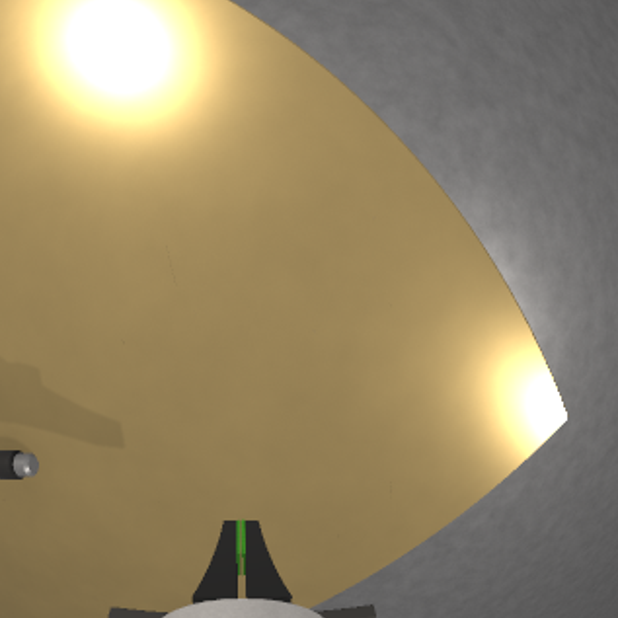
Input: farther from camera: the spot at (96,408) or the spot at (435,523)?
Output: the spot at (435,523)
Input: Give me the range from the camera to the spot at (617,544). I need it in centimeters.
Output: 118.6 cm
Input: Distance of the plug @ (10,464) from the lens? I need it in centimeters.
Output: 15.1 cm
Input: Judging from the image, how far is the plug @ (10,464) from the spot at (86,154)? I need it in centimeters.
Output: 18.6 cm
